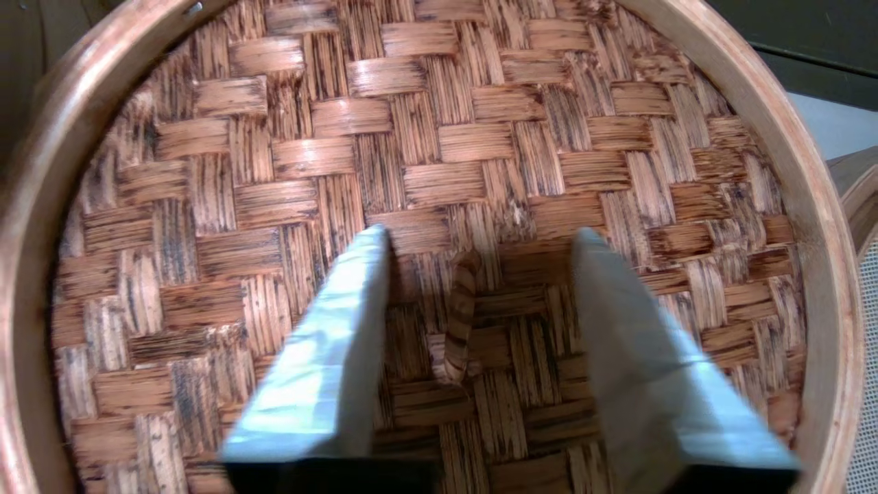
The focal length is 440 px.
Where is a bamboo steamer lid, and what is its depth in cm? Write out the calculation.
Position in the image: (489, 124)
Edge pixels: (60, 246), (796, 246)
Size in the image = 796 - 60 = 736 px
Physical size ≈ 24.7 cm
Distance from the camera = focal length × physical size / size in the image = 440 × 24.7 / 736 = 14.8 cm
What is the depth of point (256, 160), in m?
0.140
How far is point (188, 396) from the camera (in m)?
0.134
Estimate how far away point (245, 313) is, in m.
0.135
